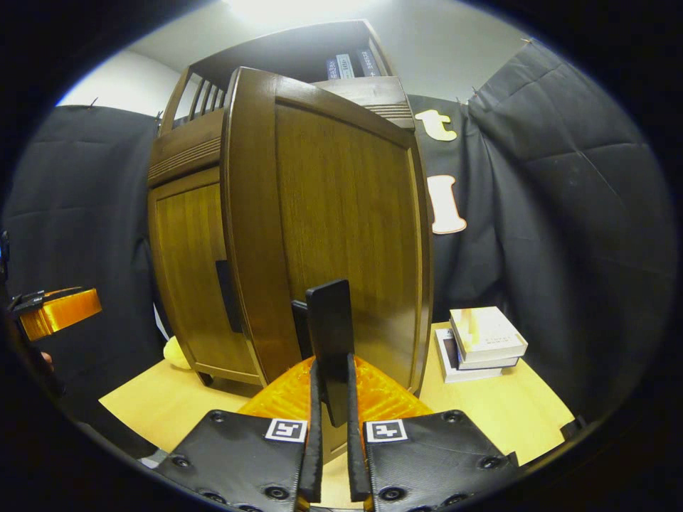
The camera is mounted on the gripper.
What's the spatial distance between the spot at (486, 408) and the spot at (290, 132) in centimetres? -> 65.5 centimeters.
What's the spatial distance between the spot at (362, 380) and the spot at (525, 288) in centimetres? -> 99.0 centimeters.
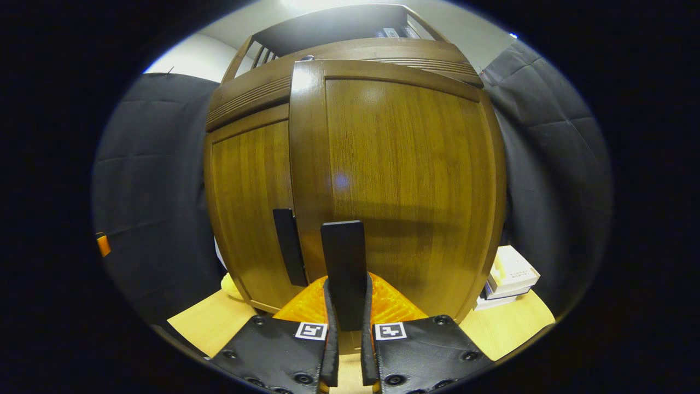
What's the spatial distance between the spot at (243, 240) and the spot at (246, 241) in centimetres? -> 1.0 centimeters.
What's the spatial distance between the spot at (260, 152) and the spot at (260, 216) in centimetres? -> 12.4 centimeters.
